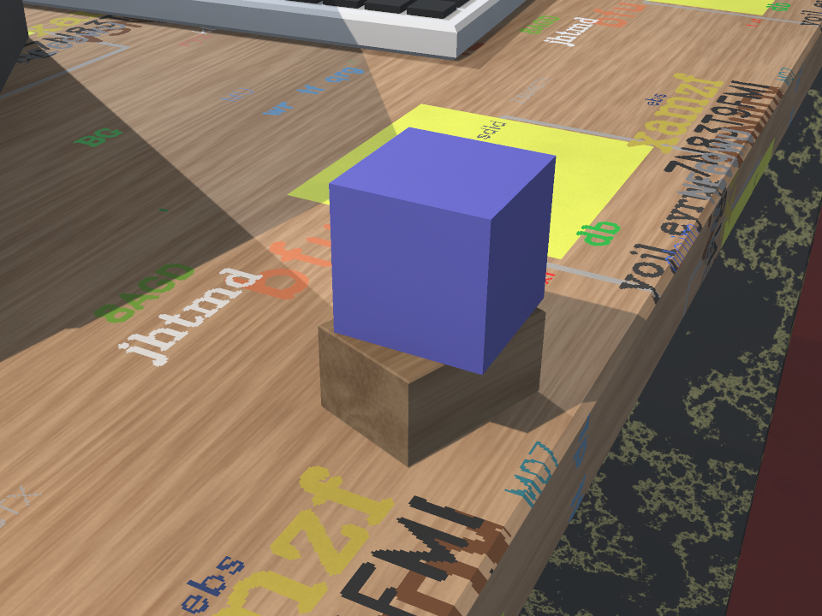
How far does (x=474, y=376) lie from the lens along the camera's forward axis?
8.02 inches

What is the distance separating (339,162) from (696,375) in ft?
1.38

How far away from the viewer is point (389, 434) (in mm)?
201

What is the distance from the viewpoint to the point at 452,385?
7.86 inches

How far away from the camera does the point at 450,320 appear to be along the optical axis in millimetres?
189

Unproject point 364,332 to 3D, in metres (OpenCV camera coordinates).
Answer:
(-0.009, 0.005, 0.201)

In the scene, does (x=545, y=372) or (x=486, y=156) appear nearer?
(x=486, y=156)

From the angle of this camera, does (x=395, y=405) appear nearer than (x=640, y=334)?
Yes

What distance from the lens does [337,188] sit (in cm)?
18.7

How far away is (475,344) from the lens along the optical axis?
0.19 metres

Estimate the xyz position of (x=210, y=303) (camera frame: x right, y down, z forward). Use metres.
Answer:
(-0.049, -0.001, 0.253)

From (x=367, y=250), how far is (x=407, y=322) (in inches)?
0.61

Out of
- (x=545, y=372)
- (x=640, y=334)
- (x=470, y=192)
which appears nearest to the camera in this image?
(x=470, y=192)

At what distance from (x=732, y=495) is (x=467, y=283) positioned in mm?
585

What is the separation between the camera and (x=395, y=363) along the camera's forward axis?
195 mm

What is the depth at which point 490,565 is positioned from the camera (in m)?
0.18

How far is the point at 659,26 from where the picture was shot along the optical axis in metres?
0.47

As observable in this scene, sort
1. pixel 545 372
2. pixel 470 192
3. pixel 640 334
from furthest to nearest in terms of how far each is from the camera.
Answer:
pixel 640 334
pixel 545 372
pixel 470 192

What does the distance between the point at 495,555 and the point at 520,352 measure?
0.151 ft

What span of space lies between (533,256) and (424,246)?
28 millimetres

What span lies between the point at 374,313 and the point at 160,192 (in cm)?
13.5

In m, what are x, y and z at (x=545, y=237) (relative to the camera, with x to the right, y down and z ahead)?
(0.027, -0.014, 0.207)
